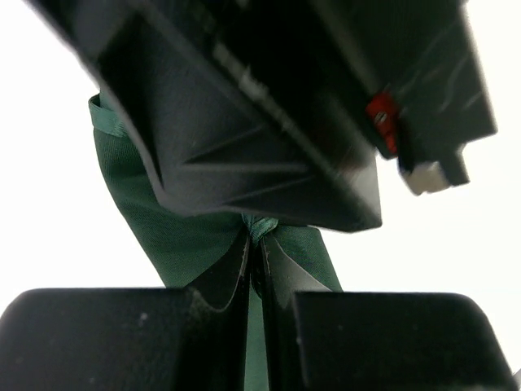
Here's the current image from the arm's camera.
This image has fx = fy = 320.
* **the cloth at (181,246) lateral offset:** left by 31 millimetres
